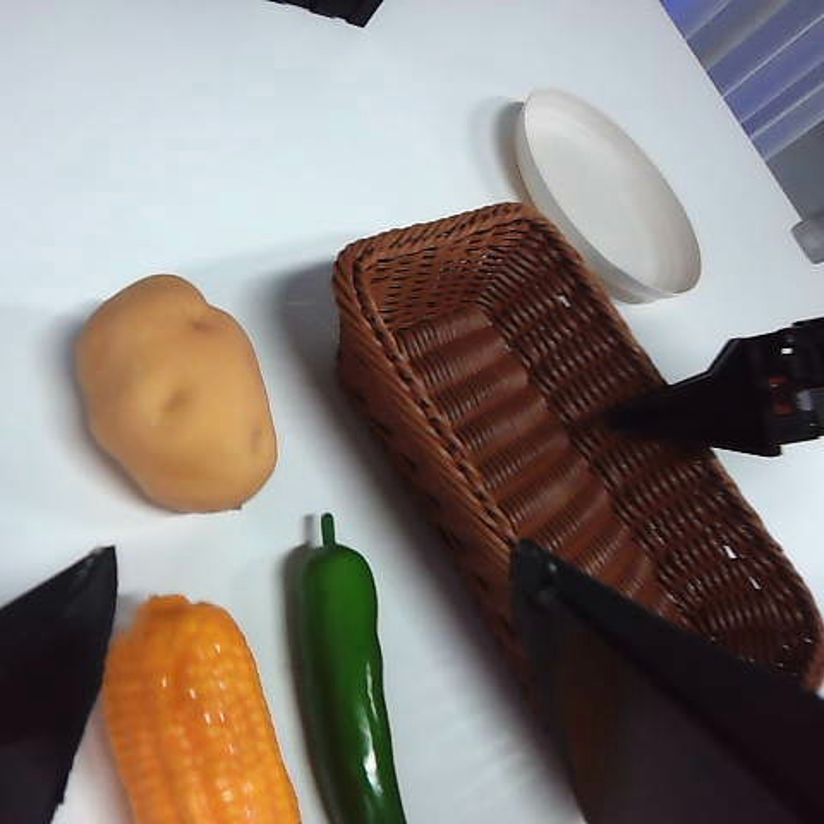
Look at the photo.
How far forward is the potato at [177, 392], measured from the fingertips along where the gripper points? 13.9 cm
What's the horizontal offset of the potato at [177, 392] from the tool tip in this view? left 4.7 cm
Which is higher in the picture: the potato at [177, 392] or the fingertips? the potato at [177, 392]
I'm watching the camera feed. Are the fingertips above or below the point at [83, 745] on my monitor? above
